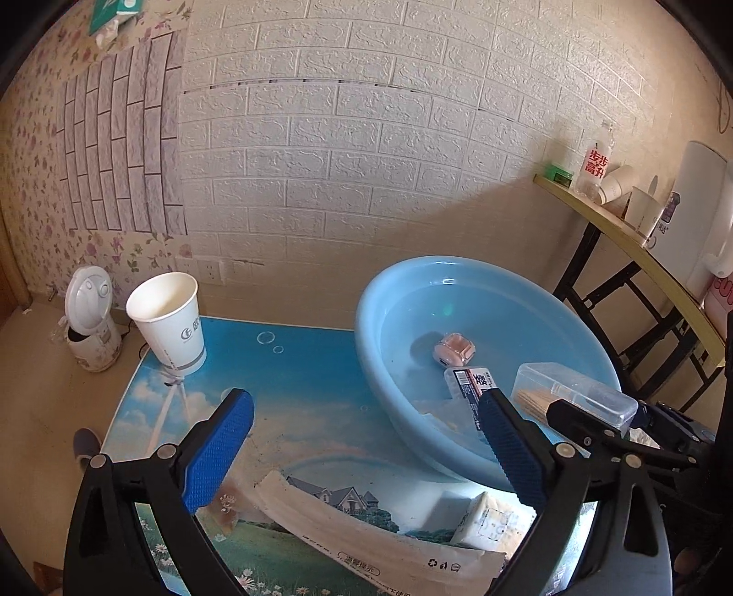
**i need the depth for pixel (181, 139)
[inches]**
18.9 inches.

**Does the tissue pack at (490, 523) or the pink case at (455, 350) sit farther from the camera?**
That would be the pink case.

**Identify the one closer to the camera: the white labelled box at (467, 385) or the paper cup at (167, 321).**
The paper cup is closer.

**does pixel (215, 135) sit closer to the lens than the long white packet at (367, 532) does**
no

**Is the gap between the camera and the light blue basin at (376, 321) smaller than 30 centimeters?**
yes

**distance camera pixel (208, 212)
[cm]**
It's about 61.7 centimeters away.

